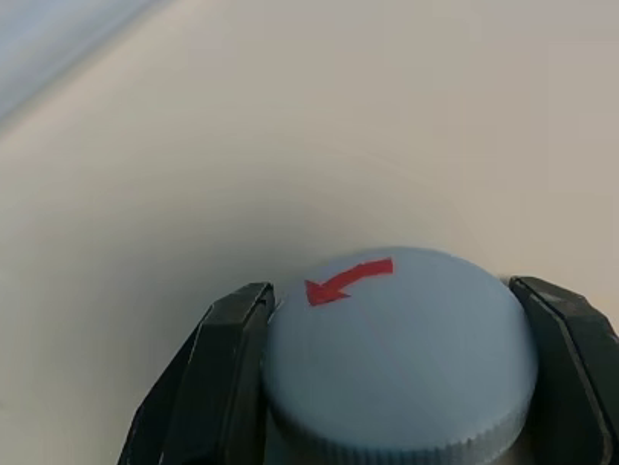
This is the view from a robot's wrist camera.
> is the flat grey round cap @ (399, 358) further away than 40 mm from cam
Yes
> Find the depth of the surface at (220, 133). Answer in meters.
0.172
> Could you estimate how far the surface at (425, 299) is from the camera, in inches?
4.2
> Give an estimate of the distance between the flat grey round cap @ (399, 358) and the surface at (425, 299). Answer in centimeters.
1.3
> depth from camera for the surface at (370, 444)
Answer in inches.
3.6
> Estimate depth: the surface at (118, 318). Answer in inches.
5.6
